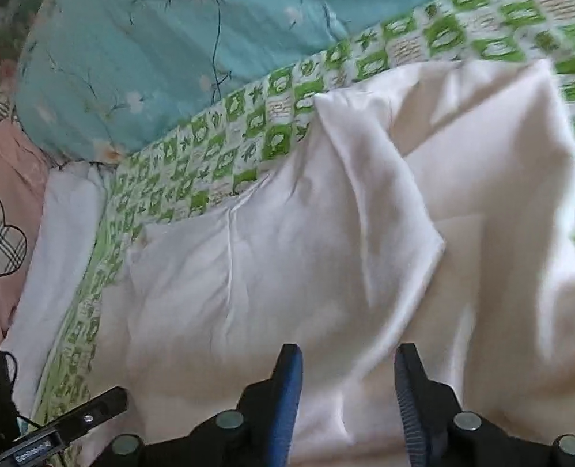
Input: I'd like the distance from the camera to the surface at (495, 374). Report lengths in centimeters. Number only.
Output: 10.7
Input: Tell me the distance from the viewpoint to the surface at (118, 189). Report lengths in centimeters. Number only.
Output: 65.0
Input: distance camera the surface at (506, 315)
Report lengths in centimeters. Number only.
Output: 12.3
Input: Would you say the surface at (195, 231) lies more than 70 centimetres from where the camera is? True or false?
Output: False
